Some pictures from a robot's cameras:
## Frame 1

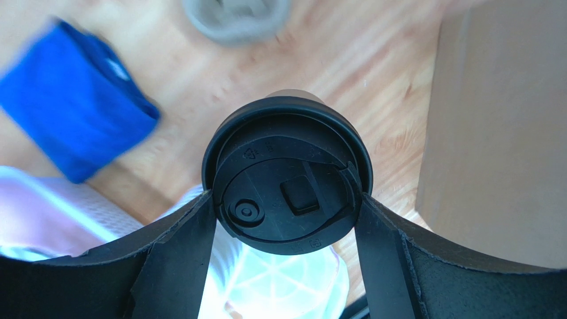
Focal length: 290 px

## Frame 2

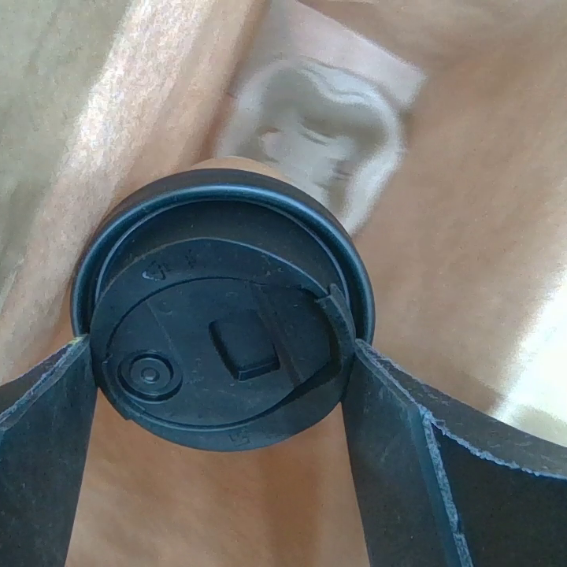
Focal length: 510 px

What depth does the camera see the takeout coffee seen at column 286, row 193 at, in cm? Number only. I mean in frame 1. 13.0
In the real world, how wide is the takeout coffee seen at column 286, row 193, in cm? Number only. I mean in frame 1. 7.6
